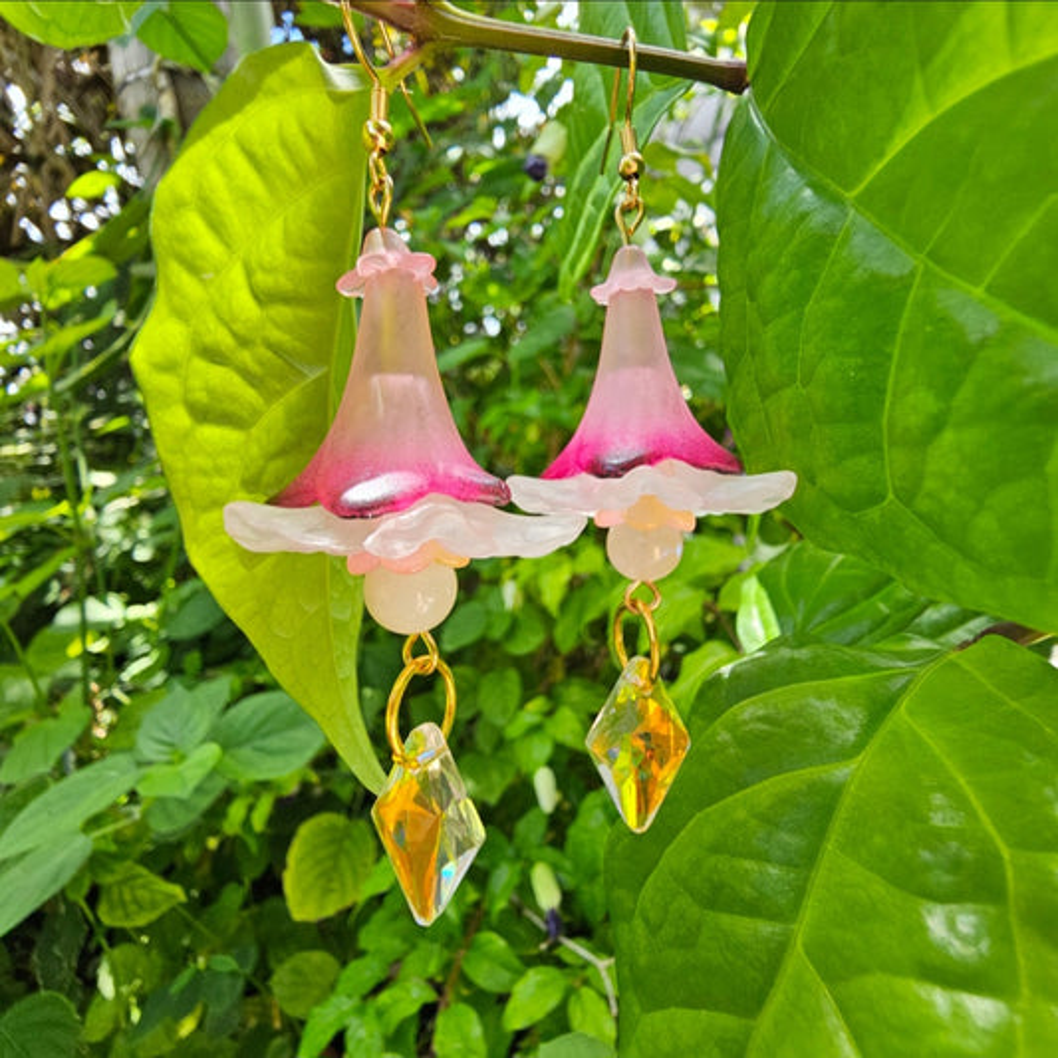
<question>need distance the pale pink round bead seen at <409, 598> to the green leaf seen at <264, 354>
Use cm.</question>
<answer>It's about 3.6 cm.</answer>
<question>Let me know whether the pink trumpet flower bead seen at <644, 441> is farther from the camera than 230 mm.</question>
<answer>no</answer>
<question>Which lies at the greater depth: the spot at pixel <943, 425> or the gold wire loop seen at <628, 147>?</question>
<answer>I think the gold wire loop seen at <628, 147>.</answer>
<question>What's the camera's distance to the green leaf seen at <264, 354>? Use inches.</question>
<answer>Approximately 5.9 in.</answer>
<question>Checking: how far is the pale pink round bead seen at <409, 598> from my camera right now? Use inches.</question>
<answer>I'd say 5.2 in.</answer>
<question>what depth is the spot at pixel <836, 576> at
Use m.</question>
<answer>0.184 m from the camera.</answer>
